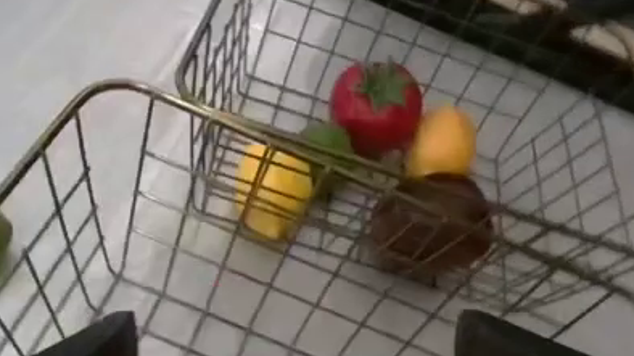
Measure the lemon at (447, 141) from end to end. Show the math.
Real span ≈ 4.3 cm
Edge pixels: (414, 141), (475, 141)
Apparent span = 475 − 414 = 61 px
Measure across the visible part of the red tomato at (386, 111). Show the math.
Real span ≈ 6.1 cm
Edge pixels: (330, 111), (420, 111)
Apparent span = 420 − 330 = 90 px
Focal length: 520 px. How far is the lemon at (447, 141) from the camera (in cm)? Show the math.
Distance = focal length × real span / apparent span = 520 × 4.3 / 61 = 36.7 cm
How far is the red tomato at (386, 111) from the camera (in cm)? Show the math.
Distance = focal length × real span / apparent span = 520 × 6.1 / 90 = 35.2 cm
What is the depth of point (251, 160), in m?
0.39
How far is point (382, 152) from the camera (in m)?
0.36
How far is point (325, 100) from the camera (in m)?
0.45
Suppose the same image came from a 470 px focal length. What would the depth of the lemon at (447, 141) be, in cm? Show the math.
Distance = focal length × real span / apparent span = 470 × 4.3 / 61 = 33.1 cm
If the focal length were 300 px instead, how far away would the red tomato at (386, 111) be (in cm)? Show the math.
Distance = focal length × real span / apparent span = 300 × 6.1 / 90 = 20.3 cm
